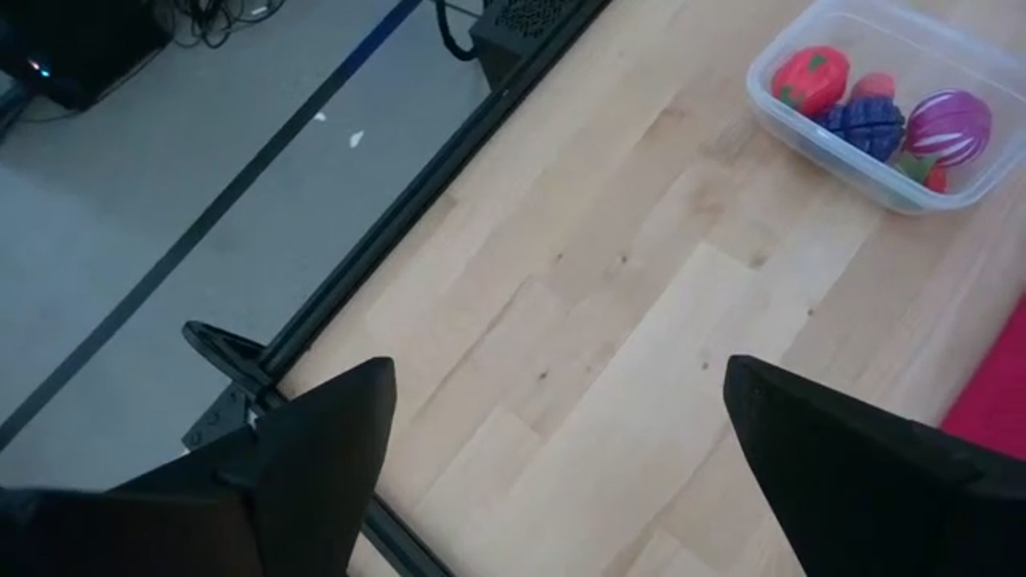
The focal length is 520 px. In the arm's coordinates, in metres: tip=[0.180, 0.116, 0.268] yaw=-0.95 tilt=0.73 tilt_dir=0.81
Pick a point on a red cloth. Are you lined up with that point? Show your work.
Red cloth: pixel (985, 419)
Going straight down, the gripper lands at: (601, 459)
Error right in the image ≈ 0.240 m
Error up in the image ≈ 0.019 m
Image right, in the arm's axes = (cos(yaw), sin(yaw)) = (cos(-0.95), sin(-0.95)) = (0.582, -0.813)
Image up, in the arm's axes = (-sin(yaw), cos(yaw)) = (0.813, 0.582)
Move = error right * image right + error up * image up = 0.240 * (0.582, -0.813) + 0.019 * (0.813, 0.582) = (0.155, -0.184) m
Target = tip + move = (0.180, 0.116) + (0.155, -0.184) = (0.335, -0.068) m
Distance to move = sqrt(0.155^2 + (-0.184)^2) = 0.241 m
Lined up (within 0.02 m)? 0.241 >= 0.02, so no
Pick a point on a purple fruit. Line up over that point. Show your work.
Purple fruit: pixel (949, 119)
Going straight down, the gripper lands at: (601, 459)
Error right in the image ≈ 0.247 m
Error up in the image ≈ 0.211 m
Image right, in the arm's axes = (cos(yaw), sin(yaw)) = (cos(-0.95), sin(-0.95)) = (0.582, -0.813)
Image up, in the arm's axes = (-sin(yaw), cos(yaw)) = (0.813, 0.582)
Move = error right * image right + error up * image up = 0.247 * (0.582, -0.813) + 0.211 * (0.813, 0.582) = (0.315, -0.078) m
Target = tip + move = (0.180, 0.116) + (0.315, -0.078) = (0.495, 0.038) m
Distance to move = sqrt(0.315^2 + (-0.078)^2) = 0.325 m
Already lined up (within 0.02 m)? 0.325 >= 0.02, so no
